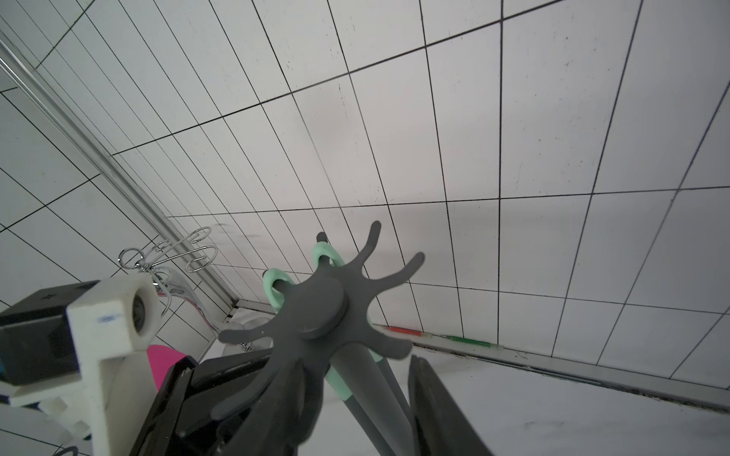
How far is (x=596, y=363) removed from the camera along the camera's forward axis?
402mm

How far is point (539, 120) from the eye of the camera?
231 millimetres

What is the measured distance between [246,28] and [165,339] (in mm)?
718

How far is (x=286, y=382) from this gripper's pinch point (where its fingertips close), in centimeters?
2.7

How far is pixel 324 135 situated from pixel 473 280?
0.30m

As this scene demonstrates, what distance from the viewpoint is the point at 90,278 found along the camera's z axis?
0.54m

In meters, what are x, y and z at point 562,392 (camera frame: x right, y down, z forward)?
(0.309, 0.228, 0.377)

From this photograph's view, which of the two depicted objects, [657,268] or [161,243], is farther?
[161,243]

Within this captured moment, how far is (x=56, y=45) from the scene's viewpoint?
0.40 meters

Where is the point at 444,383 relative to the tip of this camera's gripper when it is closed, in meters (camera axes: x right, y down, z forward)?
(0.154, 0.199, 0.343)

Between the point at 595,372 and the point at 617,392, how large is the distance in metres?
0.04

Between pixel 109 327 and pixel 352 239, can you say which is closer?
pixel 109 327

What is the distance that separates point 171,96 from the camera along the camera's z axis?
0.38 m

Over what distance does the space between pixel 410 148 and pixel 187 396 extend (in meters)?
0.28

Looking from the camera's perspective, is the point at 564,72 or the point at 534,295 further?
the point at 534,295

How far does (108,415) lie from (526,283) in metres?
0.43

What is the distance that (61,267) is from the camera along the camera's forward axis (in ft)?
1.66

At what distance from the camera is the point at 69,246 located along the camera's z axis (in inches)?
20.30

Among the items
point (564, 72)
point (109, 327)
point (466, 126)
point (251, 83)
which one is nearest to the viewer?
point (109, 327)

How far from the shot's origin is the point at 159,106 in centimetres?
39.8

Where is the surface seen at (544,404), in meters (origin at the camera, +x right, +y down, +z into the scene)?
(0.280, 0.243, 0.375)

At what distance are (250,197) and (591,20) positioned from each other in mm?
465

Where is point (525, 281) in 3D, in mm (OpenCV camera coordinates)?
(239, 70, 356)

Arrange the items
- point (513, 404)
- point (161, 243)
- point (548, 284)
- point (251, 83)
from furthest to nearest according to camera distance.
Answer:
point (161, 243) > point (513, 404) > point (548, 284) > point (251, 83)

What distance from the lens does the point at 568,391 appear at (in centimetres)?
37.6

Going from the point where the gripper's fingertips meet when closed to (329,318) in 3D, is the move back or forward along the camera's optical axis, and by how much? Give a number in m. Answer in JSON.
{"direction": "forward", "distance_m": 0.019}

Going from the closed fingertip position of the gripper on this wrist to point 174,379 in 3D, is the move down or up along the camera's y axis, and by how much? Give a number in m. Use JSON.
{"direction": "down", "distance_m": 0.049}
